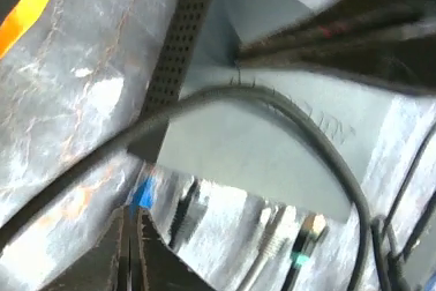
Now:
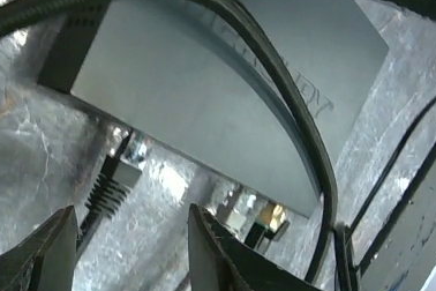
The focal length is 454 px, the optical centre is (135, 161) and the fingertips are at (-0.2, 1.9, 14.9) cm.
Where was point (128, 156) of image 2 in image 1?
[196, 196]
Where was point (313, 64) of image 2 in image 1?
[333, 104]
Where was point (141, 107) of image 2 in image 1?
[203, 164]
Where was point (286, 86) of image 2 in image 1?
[313, 130]
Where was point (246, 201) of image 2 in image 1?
[289, 215]
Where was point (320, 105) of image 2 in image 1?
[343, 133]
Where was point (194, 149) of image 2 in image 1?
[244, 184]
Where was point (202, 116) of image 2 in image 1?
[249, 161]
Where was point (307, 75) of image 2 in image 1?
[330, 112]
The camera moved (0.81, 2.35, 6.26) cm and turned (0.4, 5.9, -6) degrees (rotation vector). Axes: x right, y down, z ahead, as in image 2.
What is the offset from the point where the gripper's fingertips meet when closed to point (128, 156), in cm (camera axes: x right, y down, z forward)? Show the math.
Match in image 1: (196, 196)
Lens distortion: small
Without the rotation = (196, 196) rotated by (-0.4, -5.9, 6) degrees = (145, 203)
Parallax in y = 203 - 156 = 47 px
Pixels from centre = 203 - 161 = 42 px
Depth = (focal length × move down - pixels from centre × move ahead) / parallax = (454 × 2.35 - 42 × 6.26) / 47 = (1066.9 - 262.92) / 47 = 803.98 / 47 = 17.1 cm
Right of the camera = (x - centre x) × depth / focal length = (128 - 135) × 17.1 / 454 = -0.3 cm
Down from the camera = (y - centre y) × depth / focal length = (156 - 161) × 17.1 / 454 = -0.2 cm
Offset = (right, down, depth) - fingertips = (-0.3, -0.2, 17.1) - (-0.2, 1.9, 14.9) = (-0.1, -2.1, 2.2) cm
If I closed now, would that point be between the fingertips? no
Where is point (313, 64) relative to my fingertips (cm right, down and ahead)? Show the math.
Match in image 1: (333, 104)
Lens distortion: small
Without the rotation = (333, 104) rotated by (-0.4, -5.9, 6) degrees = (284, 127)
Parallax in y = 127 - 64 = 63 px
Pixels from centre = 127 - 161 = -34 px
Depth = (focal length × move down - pixels from centre × move ahead) / parallax = (454 × 2.35 - (-34) × 6.26) / 63 = (1066.9 - (-212.84)) / 63 = 1279.74 / 63 = 20.3 cm
Right of the camera = (x - centre x) × depth / focal length = (313 - 135) × 20.3 / 454 = 8.0 cm
Down from the camera = (y - centre y) × depth / focal length = (64 - 161) × 20.3 / 454 = -4.3 cm
Offset = (right, down, depth) - fingertips = (8.0, -4.3, 20.3) - (-0.2, 1.9, 14.9) = (8.2, -6.2, 5.4) cm
If I closed now, would that point be between the fingertips? no
